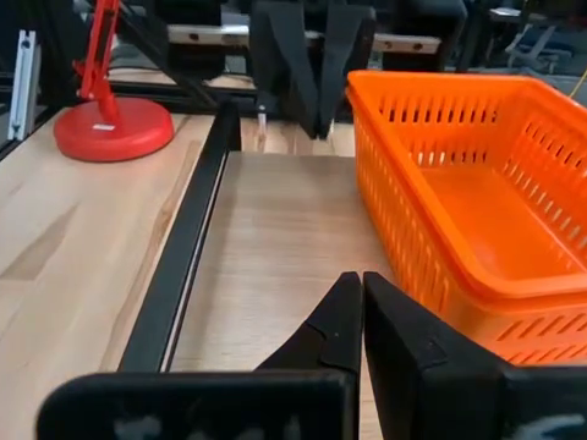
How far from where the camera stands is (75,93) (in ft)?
2.104

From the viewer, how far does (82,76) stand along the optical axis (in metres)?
0.533

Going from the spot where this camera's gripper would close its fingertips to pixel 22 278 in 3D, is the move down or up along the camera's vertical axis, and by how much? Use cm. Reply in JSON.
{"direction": "down", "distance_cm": 3.2}

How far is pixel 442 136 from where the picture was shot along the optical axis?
26.2cm

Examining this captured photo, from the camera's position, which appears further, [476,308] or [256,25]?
[256,25]

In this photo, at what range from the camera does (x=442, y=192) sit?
257 millimetres

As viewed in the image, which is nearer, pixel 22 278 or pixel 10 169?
pixel 22 278

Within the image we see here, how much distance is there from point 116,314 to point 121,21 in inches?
17.19

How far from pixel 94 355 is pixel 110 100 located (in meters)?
0.378

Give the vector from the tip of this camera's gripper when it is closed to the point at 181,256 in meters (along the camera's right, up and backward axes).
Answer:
(-0.059, 0.006, -0.036)

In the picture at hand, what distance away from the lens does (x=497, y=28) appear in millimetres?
2395

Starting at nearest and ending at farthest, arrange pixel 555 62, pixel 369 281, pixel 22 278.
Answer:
pixel 369 281 → pixel 22 278 → pixel 555 62

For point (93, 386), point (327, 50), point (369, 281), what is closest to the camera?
point (93, 386)

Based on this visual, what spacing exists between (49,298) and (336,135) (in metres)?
0.430

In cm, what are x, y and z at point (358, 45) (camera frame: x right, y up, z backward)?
(3.9, 10.3, -23.1)

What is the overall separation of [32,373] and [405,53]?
1.129 ft

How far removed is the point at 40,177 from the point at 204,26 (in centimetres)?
35.9

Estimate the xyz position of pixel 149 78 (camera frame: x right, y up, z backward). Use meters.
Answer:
(-0.255, 0.253, -0.734)

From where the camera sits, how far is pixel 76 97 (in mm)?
644

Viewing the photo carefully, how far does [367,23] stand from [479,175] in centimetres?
13.1

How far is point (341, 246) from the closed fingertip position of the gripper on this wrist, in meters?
0.093

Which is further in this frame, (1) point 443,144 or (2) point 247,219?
(1) point 443,144

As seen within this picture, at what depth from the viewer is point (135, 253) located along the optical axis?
0.400 metres

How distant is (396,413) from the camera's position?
7.1 centimetres

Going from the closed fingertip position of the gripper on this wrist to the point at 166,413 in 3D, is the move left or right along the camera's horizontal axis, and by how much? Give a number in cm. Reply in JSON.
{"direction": "left", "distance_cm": 3.2}

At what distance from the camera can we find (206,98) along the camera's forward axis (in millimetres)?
643

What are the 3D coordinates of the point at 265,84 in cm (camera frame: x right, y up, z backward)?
(-1.7, 8.6, -25.6)
